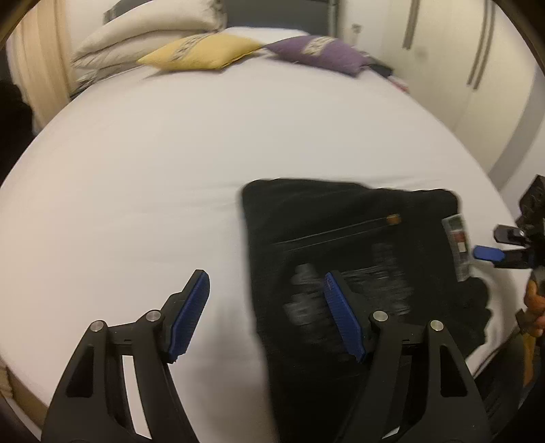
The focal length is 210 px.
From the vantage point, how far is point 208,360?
0.474 ft

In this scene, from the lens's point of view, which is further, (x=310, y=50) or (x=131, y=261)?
(x=310, y=50)

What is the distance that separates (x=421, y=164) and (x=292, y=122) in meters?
0.253

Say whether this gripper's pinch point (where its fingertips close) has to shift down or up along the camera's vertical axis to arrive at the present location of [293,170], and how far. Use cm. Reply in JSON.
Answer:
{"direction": "up", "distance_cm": 10.5}

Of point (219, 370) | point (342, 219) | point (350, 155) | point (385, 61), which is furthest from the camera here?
point (385, 61)

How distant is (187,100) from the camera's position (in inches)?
16.09

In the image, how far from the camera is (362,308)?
80mm

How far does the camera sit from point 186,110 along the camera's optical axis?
0.376 metres

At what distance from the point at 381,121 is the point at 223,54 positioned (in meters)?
0.627

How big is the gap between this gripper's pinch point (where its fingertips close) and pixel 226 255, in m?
0.080

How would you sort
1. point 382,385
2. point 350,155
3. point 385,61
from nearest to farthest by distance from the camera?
point 382,385 → point 350,155 → point 385,61

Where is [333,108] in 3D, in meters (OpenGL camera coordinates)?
(0.143, 0.256, -0.393)

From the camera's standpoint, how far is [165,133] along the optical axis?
0.322 meters

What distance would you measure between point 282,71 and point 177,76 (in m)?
0.385

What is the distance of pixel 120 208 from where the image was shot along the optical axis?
0.756ft

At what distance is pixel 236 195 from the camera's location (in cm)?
24.0

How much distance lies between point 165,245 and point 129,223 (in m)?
0.070

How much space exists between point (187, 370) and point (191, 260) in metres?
0.106

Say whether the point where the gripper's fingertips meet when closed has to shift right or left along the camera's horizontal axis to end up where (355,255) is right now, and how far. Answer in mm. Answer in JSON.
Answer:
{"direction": "right", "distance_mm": 78}

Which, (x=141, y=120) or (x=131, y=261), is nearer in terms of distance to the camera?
(x=131, y=261)

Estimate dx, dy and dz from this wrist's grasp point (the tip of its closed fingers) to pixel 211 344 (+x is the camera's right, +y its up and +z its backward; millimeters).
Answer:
(-49, -68, -22)

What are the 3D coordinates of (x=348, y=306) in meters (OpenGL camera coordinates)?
(0.036, -0.037, -0.083)

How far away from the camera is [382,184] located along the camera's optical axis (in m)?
0.260

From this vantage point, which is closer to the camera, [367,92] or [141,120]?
[141,120]

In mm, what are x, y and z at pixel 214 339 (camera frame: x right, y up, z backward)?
(-47, -99, -155)

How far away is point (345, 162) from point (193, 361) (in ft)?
1.005

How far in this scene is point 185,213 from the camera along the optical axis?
0.732 ft
